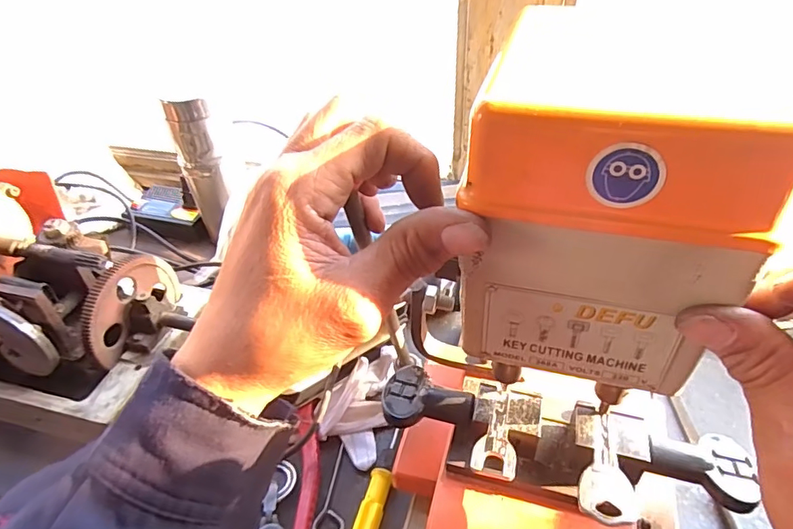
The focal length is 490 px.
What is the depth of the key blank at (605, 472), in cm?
24.8
